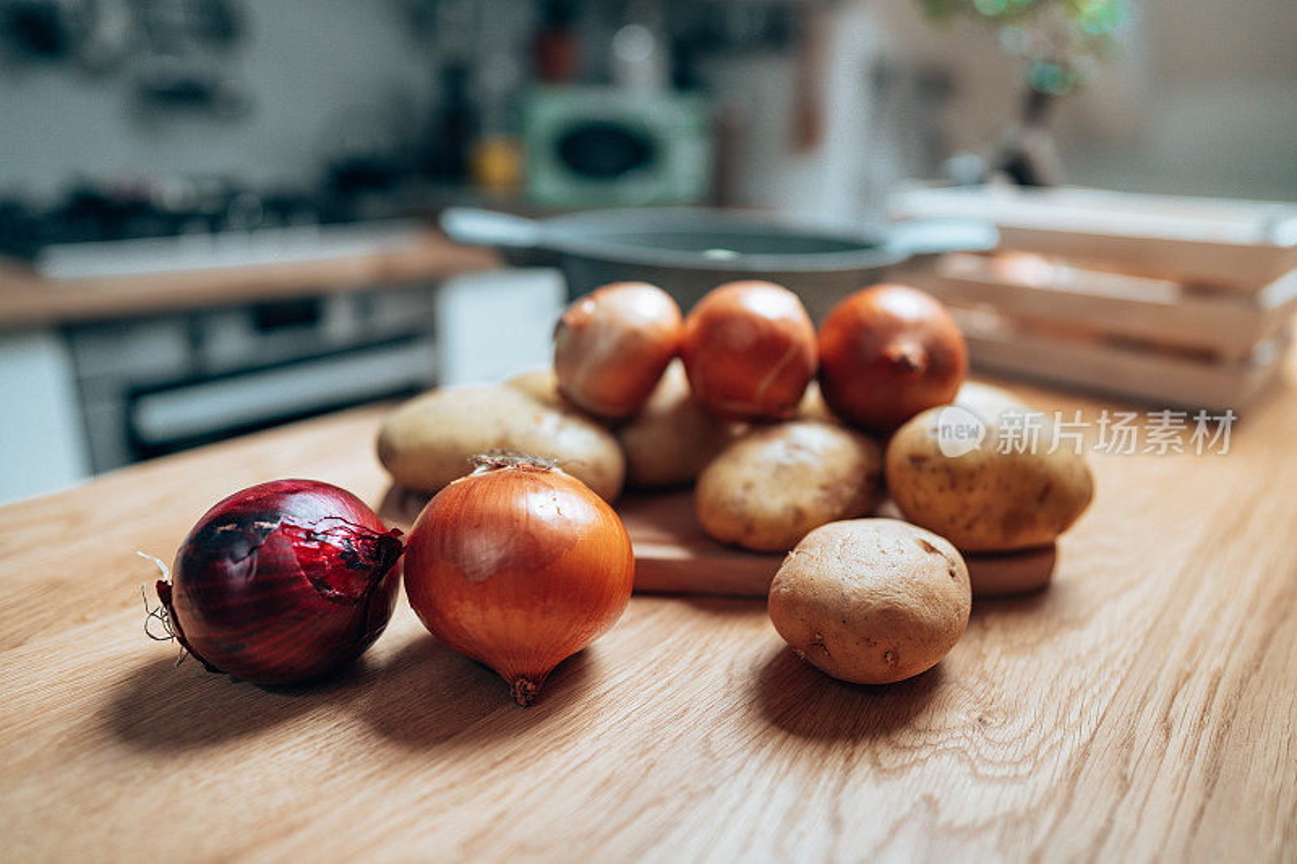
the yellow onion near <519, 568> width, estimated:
2.9 inches
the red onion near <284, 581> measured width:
3.1 inches
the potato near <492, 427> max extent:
4.1 inches
